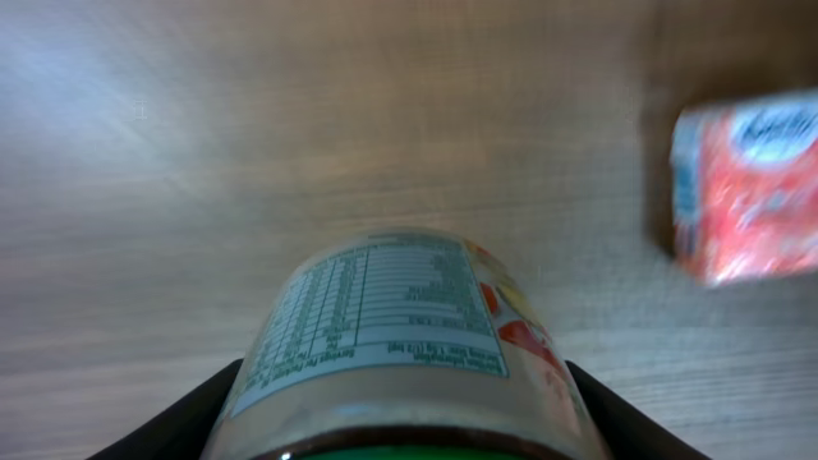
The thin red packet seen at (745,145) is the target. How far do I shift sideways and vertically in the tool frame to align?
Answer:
13.0 centimeters right; 3.5 centimeters up
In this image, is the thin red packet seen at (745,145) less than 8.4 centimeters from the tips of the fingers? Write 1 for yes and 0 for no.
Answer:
0
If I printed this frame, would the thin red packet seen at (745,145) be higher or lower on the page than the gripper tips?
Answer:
higher
